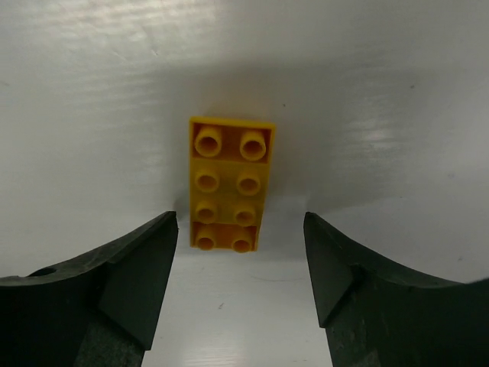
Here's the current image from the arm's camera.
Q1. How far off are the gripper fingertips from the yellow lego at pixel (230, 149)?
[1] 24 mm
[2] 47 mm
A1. [2] 47 mm

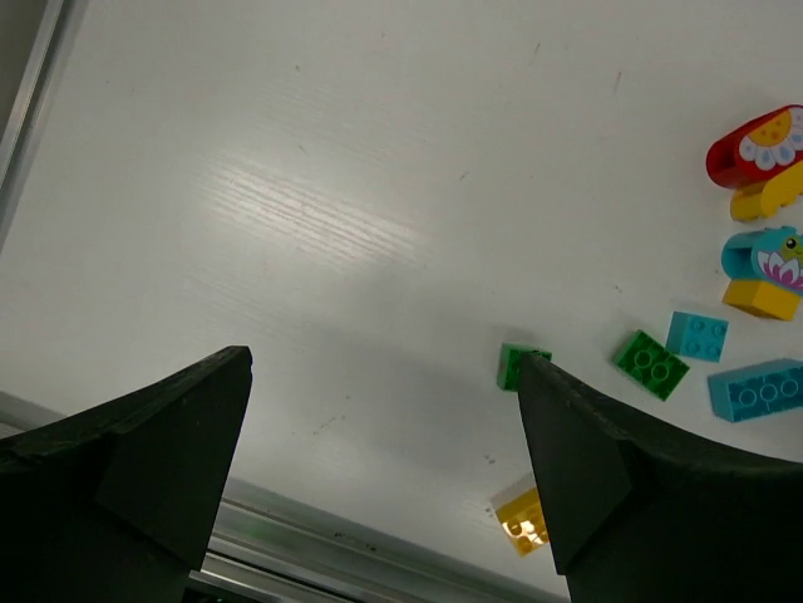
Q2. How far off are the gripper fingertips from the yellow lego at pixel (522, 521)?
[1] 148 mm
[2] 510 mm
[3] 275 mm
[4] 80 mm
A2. [3] 275 mm

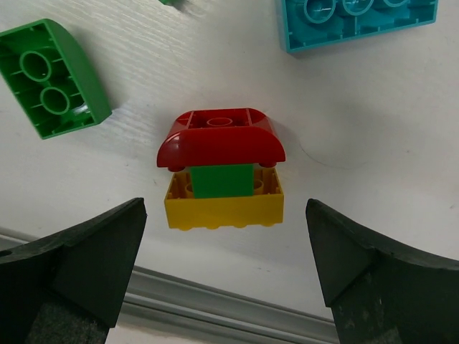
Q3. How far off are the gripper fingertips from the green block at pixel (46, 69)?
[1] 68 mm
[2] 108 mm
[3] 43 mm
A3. [2] 108 mm

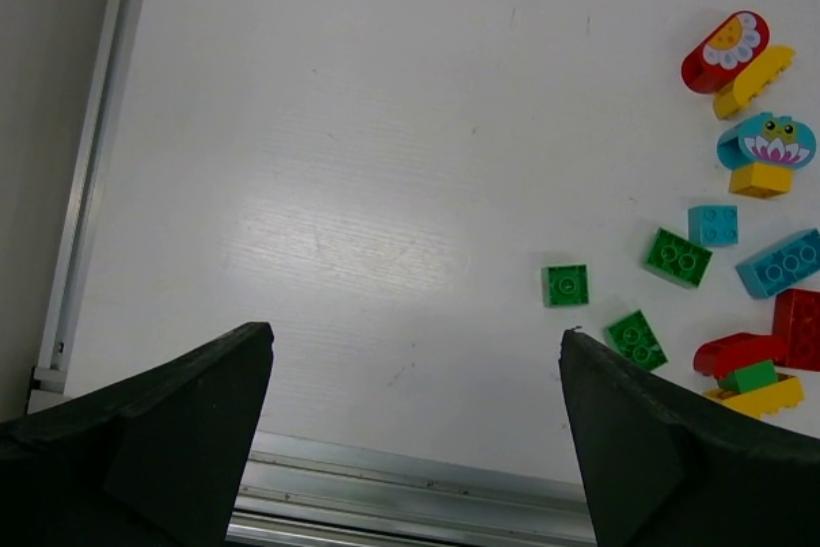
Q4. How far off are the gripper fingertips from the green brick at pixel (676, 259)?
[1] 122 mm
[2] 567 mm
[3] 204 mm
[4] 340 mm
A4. [4] 340 mm

